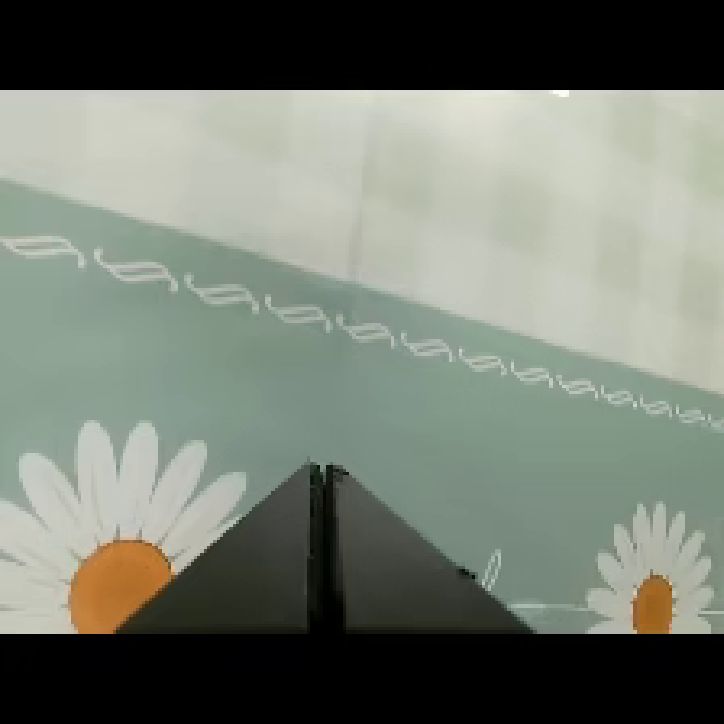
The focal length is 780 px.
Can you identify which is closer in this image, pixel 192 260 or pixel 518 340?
pixel 192 260

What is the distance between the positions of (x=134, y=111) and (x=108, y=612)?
0.180m

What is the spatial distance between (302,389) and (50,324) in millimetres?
103

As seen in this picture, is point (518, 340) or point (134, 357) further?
point (518, 340)

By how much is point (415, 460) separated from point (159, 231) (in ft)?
0.496

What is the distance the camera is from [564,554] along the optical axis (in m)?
0.406

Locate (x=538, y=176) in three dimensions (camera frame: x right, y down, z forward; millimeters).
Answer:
(104, -102, 400)

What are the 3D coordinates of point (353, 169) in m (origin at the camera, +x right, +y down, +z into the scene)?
(0.007, -0.089, 0.336)

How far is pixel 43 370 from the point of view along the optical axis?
26.3cm

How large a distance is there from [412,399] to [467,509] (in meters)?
0.062

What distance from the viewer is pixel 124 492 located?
277 millimetres

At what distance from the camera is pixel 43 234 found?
26.4 centimetres

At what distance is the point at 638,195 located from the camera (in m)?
0.446

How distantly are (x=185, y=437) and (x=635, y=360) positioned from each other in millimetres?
274

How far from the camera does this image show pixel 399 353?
0.348 m

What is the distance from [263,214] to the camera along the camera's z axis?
311 mm

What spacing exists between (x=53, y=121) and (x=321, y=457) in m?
0.162

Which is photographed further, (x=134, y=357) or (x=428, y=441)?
(x=428, y=441)

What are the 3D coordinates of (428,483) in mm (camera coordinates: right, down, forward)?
(42, 50, 356)

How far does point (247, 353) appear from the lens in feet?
1.003

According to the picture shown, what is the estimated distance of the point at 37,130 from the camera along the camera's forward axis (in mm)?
264
